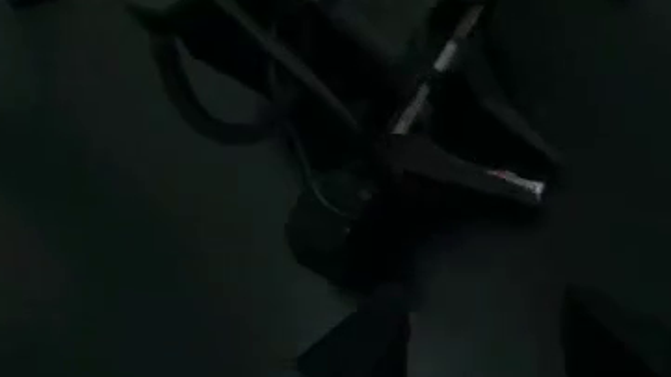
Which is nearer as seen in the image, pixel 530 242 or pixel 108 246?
pixel 530 242

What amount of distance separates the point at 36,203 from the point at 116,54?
0.122 m

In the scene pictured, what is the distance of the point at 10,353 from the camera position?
377mm

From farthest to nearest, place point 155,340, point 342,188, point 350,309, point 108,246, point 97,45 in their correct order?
point 97,45 > point 108,246 > point 155,340 > point 350,309 > point 342,188

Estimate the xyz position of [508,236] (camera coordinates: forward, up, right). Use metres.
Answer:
(0.302, -0.025, 0.089)

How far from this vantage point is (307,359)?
0.075 metres

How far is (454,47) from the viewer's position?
31.1 centimetres

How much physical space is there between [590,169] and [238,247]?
7.85 inches

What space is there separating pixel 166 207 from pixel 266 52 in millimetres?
145

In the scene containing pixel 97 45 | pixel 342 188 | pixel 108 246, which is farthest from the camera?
pixel 97 45

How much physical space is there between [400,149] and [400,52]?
0.052m

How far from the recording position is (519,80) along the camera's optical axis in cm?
34.3

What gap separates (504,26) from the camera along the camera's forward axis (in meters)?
0.364

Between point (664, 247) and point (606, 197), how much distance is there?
0.038m

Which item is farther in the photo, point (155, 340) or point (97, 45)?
point (97, 45)

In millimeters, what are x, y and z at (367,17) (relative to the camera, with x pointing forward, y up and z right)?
(256, 72, 14)

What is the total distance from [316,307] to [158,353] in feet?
0.302

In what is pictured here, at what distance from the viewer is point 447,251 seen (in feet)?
1.018

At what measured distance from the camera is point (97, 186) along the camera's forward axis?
41.6 centimetres

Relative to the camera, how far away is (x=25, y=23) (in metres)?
0.528

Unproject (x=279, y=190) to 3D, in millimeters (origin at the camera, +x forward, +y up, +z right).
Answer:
(365, -1, -31)

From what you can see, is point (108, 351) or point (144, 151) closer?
point (108, 351)

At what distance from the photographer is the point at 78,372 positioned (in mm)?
355
